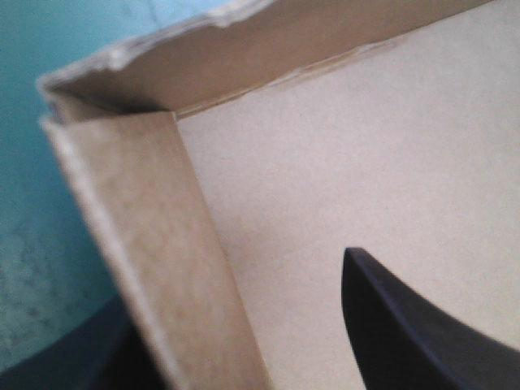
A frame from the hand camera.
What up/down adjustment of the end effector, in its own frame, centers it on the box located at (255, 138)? For the arm to point straight at the box located at (255, 138), its up/down shift in the end effector's frame is 1.1 inches up.
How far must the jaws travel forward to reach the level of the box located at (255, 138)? Ignoring sideways offset, the box located at (255, 138) is ahead of the fingertips along the gripper's axis by 2.3 inches.
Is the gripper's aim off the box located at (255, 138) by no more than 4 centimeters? yep
